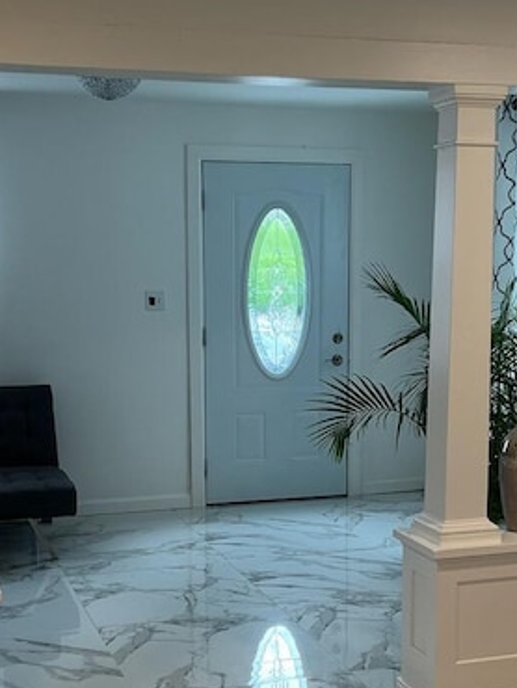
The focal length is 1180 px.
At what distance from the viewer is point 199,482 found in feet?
23.1

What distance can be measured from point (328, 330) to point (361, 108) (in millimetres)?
1330

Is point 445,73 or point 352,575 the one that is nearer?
point 445,73

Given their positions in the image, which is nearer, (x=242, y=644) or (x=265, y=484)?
(x=242, y=644)

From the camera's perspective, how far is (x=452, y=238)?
369 cm

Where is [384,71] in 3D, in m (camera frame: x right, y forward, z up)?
(0.37, 3.54, 0.80)

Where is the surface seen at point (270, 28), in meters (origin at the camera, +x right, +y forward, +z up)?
(0.04, 3.43, 0.89)

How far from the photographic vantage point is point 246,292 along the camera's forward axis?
23.2ft

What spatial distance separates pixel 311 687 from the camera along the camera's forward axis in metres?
4.14

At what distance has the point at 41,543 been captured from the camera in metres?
6.19

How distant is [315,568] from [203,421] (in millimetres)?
1565

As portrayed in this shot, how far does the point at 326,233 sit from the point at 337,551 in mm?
2076

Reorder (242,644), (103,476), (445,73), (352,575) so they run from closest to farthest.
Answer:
(445,73) < (242,644) < (352,575) < (103,476)

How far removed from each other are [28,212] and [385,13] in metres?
3.54

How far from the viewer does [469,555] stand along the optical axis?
368 centimetres

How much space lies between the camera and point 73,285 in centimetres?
674

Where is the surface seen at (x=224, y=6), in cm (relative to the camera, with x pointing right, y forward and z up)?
(-10, 337, 94)

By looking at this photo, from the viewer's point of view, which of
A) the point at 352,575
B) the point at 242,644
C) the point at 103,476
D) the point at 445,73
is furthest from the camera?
the point at 103,476

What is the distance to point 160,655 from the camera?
4496 mm

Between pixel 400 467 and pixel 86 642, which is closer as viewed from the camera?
pixel 86 642

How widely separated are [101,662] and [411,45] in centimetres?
249

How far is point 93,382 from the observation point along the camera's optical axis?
683 cm

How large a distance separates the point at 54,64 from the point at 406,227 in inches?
170
